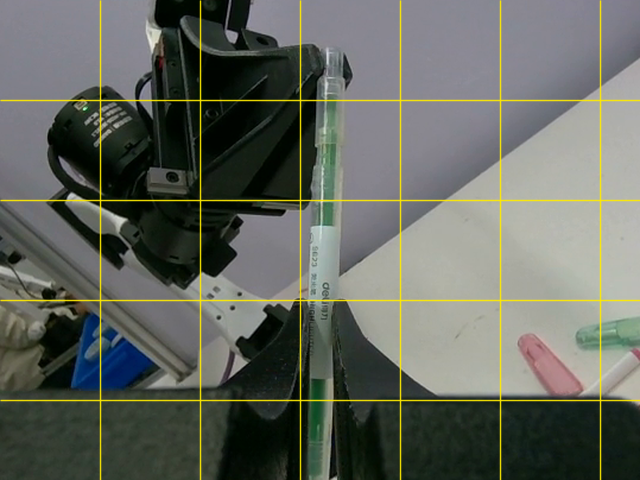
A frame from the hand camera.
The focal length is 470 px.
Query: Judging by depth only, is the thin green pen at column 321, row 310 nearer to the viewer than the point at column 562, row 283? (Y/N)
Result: Y
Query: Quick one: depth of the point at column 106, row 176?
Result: 28.8cm
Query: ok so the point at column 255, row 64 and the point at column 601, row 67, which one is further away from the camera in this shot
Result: The point at column 601, row 67
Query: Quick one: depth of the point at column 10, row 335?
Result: 140.0cm
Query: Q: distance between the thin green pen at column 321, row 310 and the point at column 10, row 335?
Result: 159.4cm
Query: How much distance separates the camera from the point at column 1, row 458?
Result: 3.2cm
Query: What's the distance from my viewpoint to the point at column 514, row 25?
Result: 72.5cm
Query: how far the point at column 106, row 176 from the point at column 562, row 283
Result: 46.5cm
